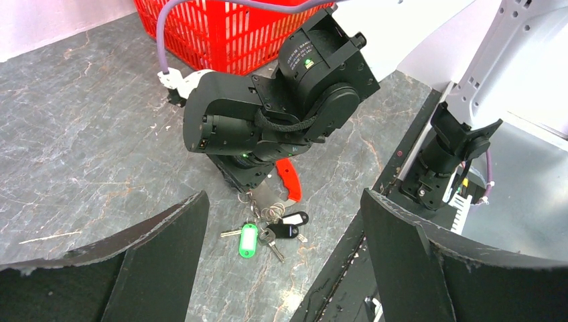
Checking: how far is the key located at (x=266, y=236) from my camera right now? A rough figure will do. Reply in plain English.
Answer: Depth: 0.42 m.
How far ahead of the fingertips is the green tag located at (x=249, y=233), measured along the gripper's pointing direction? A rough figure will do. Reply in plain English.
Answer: Approximately 0.10 m.
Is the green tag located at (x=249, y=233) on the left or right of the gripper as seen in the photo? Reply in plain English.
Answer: Confirmed: left.
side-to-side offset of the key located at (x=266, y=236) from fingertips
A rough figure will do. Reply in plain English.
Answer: It comes to 0.03 m to the left.
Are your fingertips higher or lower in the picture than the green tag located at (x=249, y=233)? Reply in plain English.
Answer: The fingertips are higher in the picture.
